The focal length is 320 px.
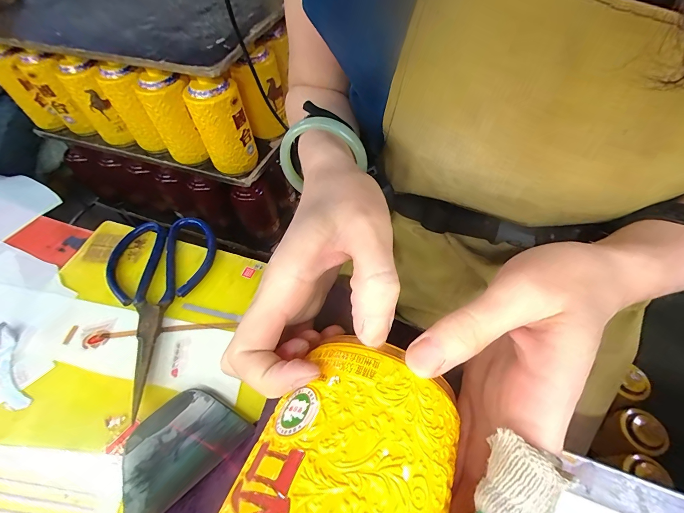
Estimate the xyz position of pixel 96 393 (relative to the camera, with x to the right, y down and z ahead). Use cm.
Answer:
(-18.7, 10.4, 24.6)

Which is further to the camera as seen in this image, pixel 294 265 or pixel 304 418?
pixel 294 265

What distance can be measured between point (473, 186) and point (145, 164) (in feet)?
2.546

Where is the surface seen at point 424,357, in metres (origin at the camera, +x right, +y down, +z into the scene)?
(0.037, 0.045, 0.143)

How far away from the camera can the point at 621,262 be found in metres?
0.160

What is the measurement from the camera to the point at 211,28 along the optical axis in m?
0.557

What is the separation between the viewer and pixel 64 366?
25.6 centimetres

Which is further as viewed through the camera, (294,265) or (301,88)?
(301,88)

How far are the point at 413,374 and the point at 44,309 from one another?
0.323 metres

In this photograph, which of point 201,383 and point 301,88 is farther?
point 301,88

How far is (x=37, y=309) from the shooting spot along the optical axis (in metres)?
0.282

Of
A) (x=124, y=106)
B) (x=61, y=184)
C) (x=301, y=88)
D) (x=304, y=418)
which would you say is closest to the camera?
(x=304, y=418)

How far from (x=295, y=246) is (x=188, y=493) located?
0.180 metres

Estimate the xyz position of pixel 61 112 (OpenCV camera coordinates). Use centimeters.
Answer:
(-61.6, -31.7, 71.0)

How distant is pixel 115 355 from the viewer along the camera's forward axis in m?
0.258

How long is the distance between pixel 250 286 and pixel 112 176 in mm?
730

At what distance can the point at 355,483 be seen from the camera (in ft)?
0.368

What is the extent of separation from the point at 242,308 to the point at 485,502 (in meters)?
0.213

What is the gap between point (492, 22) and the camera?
0.489 ft

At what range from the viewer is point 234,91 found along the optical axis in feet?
1.761

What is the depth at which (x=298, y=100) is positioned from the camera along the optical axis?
340 mm

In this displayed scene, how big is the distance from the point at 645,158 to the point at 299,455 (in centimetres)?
20.4

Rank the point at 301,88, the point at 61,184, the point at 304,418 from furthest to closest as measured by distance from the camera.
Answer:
the point at 61,184 > the point at 301,88 > the point at 304,418
